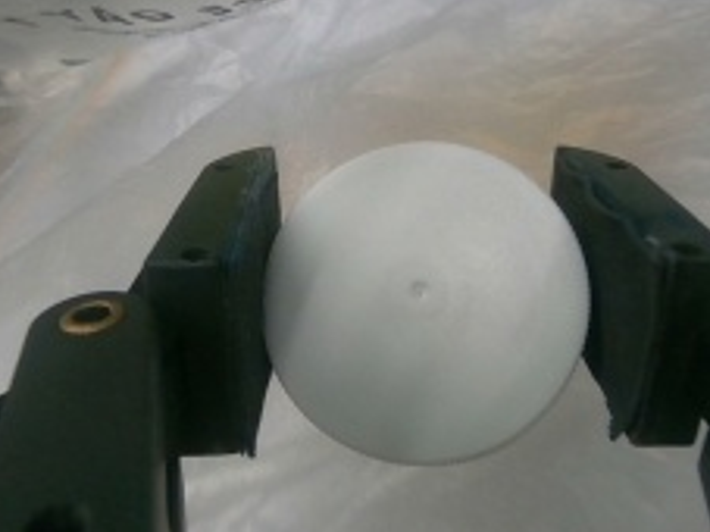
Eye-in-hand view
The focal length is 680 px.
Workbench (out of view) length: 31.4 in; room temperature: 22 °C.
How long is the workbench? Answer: The workbench is 31.4 in long.
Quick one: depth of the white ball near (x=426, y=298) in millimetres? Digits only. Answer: 90
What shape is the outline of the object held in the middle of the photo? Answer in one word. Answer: Round
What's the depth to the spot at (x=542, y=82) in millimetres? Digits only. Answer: 222
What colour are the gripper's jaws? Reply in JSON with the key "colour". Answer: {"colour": "black"}
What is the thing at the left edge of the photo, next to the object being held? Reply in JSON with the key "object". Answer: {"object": "gripper jaw"}
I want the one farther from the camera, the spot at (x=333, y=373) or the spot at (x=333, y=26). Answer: spot at (x=333, y=26)
